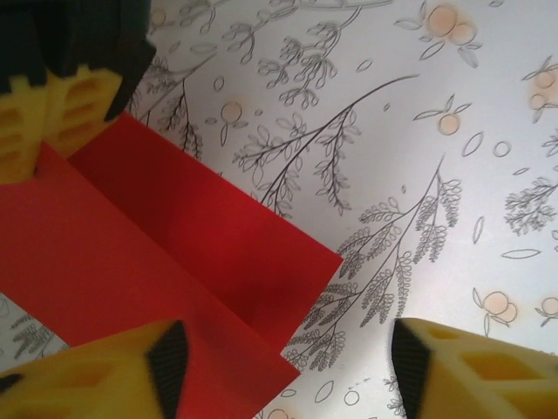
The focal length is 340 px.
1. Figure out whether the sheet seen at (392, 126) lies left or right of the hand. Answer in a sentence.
For alignment with the sheet seen at (392, 126), the direction of travel is right.
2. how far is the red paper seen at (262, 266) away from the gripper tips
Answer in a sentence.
The red paper seen at (262, 266) sits 4.7cm from the gripper's fingertips.
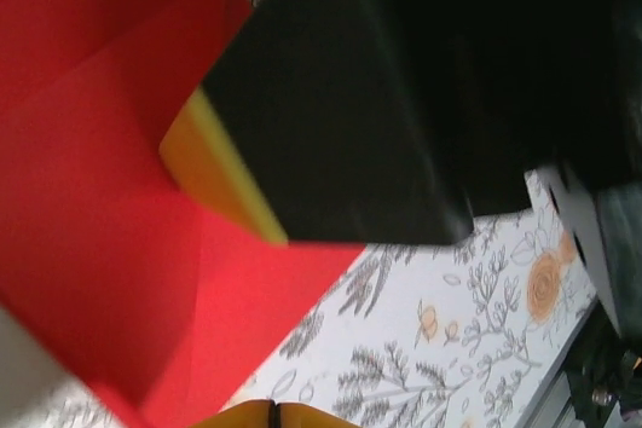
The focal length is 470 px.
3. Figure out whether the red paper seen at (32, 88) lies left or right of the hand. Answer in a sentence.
For alignment with the red paper, the direction of travel is left.
